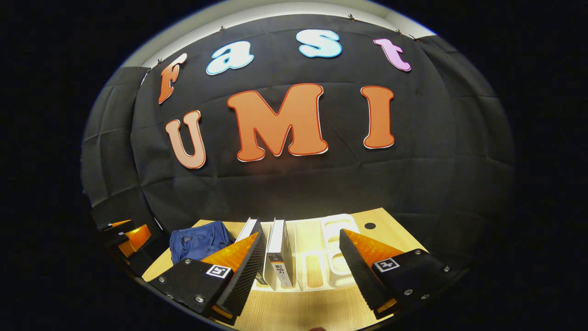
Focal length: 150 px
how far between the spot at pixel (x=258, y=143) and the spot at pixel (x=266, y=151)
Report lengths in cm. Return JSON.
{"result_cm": 4.8}

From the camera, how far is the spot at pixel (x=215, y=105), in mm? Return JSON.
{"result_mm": 499}

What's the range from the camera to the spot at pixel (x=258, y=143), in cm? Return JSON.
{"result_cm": 55.2}

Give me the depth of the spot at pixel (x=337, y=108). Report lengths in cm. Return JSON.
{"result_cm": 50.4}

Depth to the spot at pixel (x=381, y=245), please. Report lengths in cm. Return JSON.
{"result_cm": 9.4}

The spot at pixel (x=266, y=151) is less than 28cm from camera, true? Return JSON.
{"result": false}

